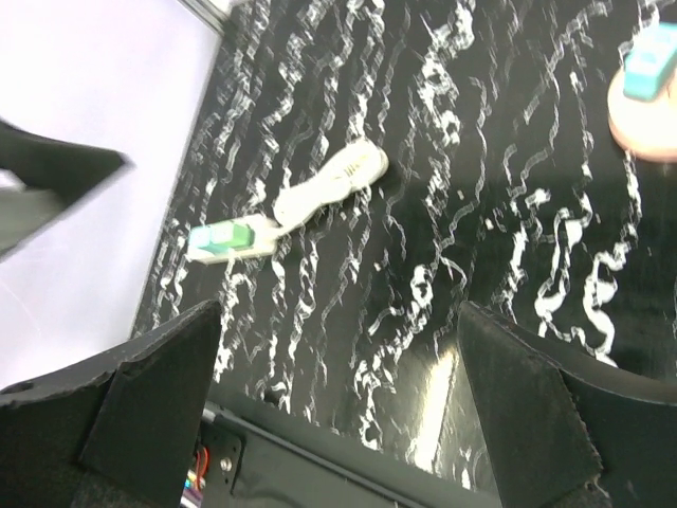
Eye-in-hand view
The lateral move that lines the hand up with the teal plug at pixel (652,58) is 9.7 inches to the right.
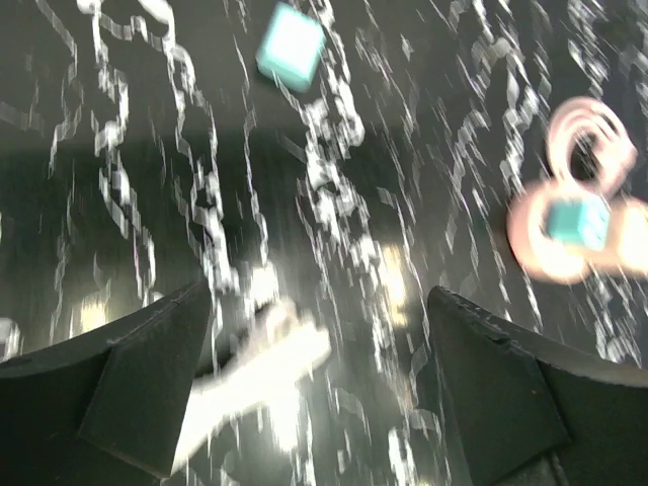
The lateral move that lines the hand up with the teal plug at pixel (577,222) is 9.2 inches to the right.
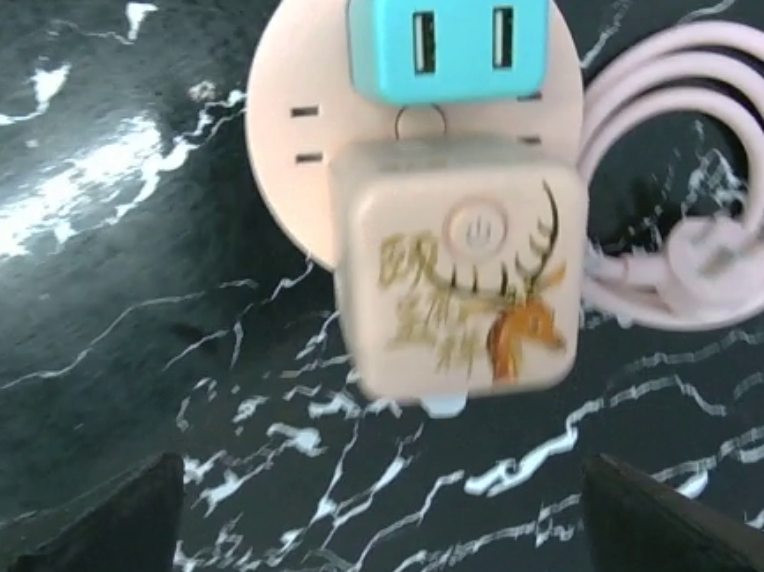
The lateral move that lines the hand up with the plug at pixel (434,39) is 0.5 inches to the right.
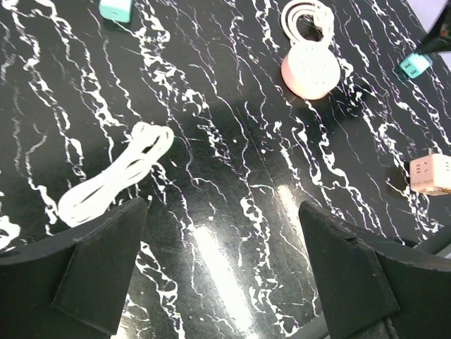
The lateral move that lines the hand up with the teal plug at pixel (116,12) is 6.7 inches to the left.
